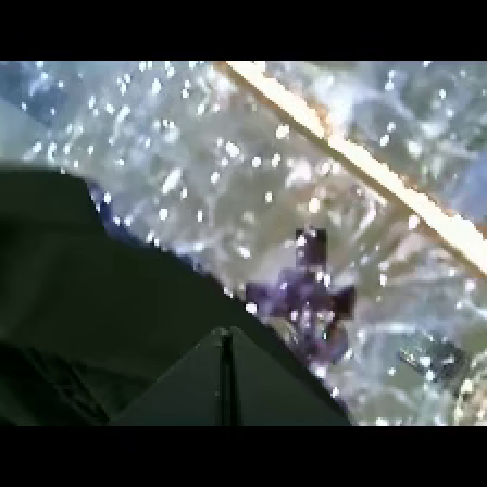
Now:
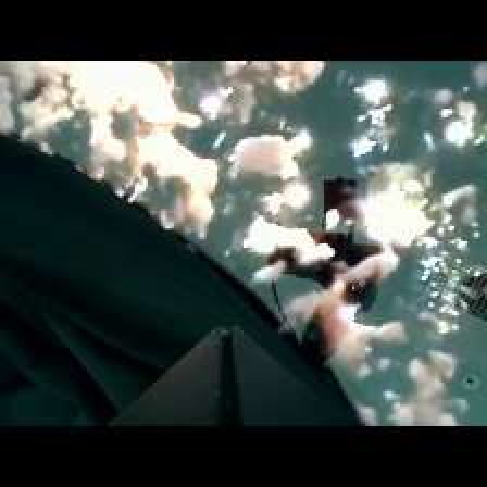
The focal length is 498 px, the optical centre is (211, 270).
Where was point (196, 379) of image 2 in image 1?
on the gripper
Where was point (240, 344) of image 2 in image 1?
on the gripper
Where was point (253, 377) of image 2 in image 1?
on the gripper
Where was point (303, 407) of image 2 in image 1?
on the gripper
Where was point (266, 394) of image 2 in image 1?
on the gripper
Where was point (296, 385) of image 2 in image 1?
on the gripper
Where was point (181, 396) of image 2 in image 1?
on the gripper
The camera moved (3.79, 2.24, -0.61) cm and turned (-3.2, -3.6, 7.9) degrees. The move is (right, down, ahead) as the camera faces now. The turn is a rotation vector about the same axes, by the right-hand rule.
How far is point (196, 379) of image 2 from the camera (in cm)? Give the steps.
In image 1: it moves with the camera, so can't triangulate
Depth: about 12.4 cm
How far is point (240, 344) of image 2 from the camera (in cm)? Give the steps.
In image 1: it moves with the camera, so can't triangulate
Depth: about 15.0 cm
